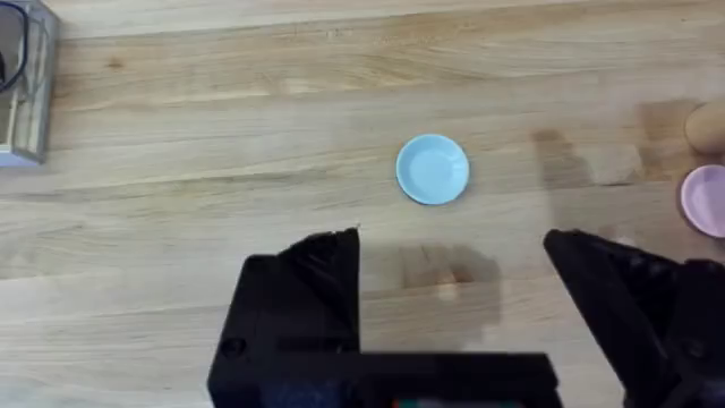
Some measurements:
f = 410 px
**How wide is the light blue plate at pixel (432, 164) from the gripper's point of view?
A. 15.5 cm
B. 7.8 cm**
B. 7.8 cm

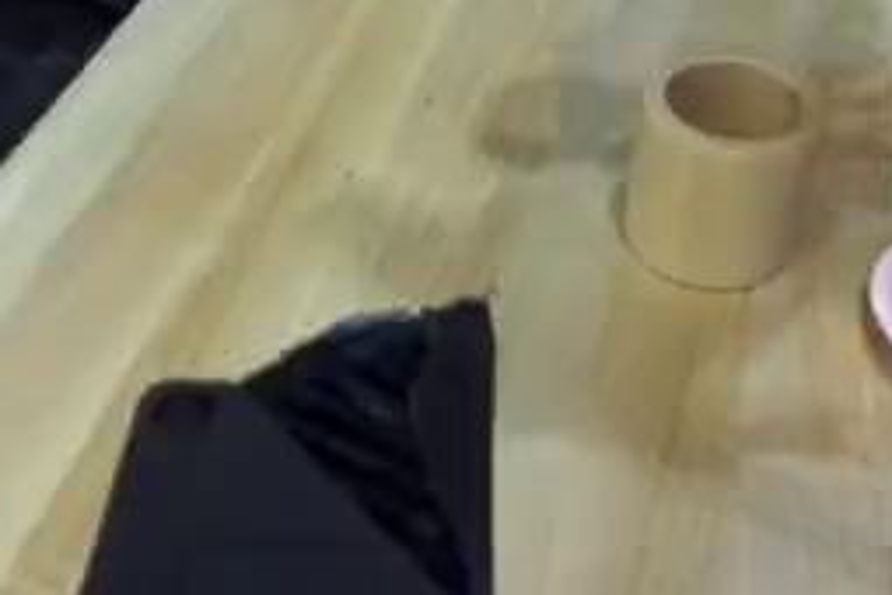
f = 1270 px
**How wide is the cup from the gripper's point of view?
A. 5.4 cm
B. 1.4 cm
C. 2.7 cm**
A. 5.4 cm

